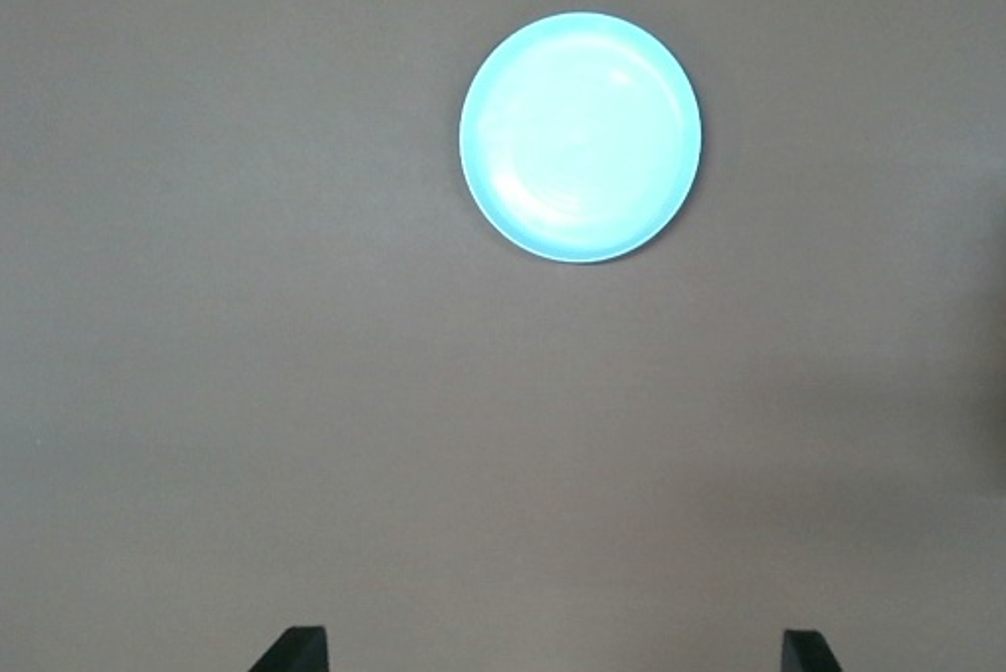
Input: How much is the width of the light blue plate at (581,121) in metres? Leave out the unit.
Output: 0.184
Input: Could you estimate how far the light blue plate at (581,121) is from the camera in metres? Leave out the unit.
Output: 0.591
